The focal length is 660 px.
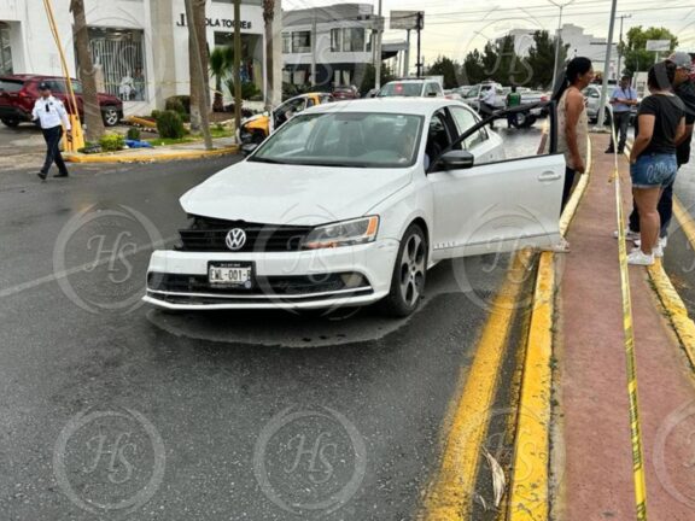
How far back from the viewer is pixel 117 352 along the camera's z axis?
4300mm

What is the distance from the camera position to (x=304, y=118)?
6151 millimetres

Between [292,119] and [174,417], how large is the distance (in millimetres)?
3562

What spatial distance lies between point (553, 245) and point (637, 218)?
1.15 m

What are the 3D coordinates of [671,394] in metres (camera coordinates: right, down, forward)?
(1.79, 0.75, 3.77)

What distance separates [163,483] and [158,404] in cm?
75

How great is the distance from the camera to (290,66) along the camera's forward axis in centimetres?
7020

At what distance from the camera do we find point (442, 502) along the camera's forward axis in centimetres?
287

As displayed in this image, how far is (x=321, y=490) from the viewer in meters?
2.94

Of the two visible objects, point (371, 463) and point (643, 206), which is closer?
point (371, 463)

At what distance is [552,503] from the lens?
285cm

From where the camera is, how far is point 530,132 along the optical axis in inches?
813

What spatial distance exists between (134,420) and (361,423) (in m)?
1.20

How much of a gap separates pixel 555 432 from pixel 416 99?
12.6 ft

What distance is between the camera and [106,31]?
26.1 meters

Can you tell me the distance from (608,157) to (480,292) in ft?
33.5

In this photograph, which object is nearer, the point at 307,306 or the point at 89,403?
the point at 89,403

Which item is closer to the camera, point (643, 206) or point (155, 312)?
point (155, 312)

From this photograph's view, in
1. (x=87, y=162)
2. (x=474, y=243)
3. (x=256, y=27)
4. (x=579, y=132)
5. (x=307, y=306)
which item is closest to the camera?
(x=307, y=306)

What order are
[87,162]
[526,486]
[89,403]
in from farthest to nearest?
[87,162] > [89,403] > [526,486]

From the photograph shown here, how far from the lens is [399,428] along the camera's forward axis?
3459mm

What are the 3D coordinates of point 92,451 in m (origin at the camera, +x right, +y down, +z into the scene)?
(-1.25, 0.94, 3.16)

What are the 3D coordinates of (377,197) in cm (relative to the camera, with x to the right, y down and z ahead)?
(20, -44, 459)
